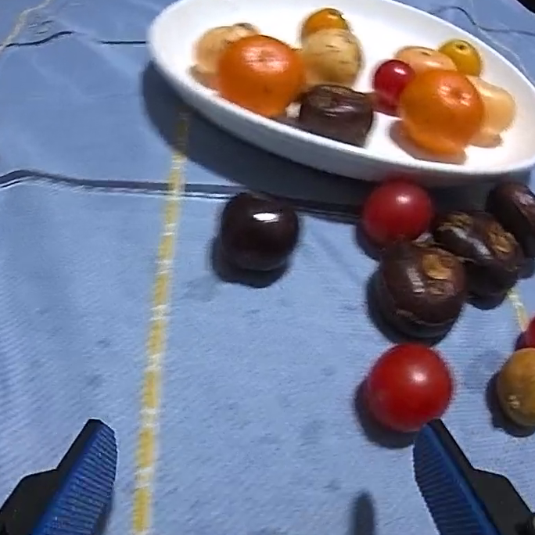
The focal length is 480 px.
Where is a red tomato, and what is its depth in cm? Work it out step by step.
Pixel: (407, 388)
Edges: (368, 410), (445, 365)
Size in pixels = √((445 - 368)² + (410 - 365)²) = 89 px
True size ≈ 2.9 cm
Depth = focal length × true size / size in pixels = 480 × 2.9 / 89 = 15.6 cm
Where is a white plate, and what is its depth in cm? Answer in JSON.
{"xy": [385, 24], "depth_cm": 33.6}
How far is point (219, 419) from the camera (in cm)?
15.5
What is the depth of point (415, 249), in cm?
18.0
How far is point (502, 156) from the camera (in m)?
0.251
